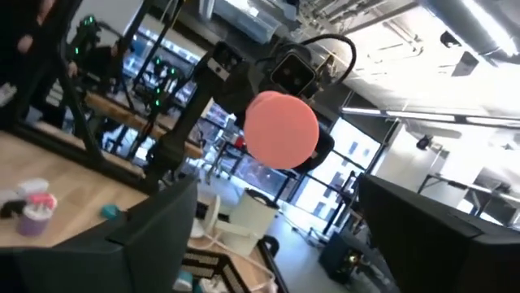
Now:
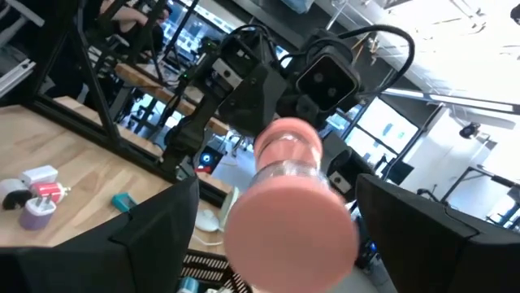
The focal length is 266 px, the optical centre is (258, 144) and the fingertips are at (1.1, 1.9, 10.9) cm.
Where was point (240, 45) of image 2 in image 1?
[227, 47]
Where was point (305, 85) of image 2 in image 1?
[277, 78]
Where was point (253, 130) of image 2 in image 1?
[242, 105]
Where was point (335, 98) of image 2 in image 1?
[300, 86]
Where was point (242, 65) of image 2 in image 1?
[228, 63]
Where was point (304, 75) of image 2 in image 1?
[276, 69]
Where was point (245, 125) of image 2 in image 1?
[236, 103]
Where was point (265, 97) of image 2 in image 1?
[250, 81]
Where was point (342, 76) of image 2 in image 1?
[304, 69]
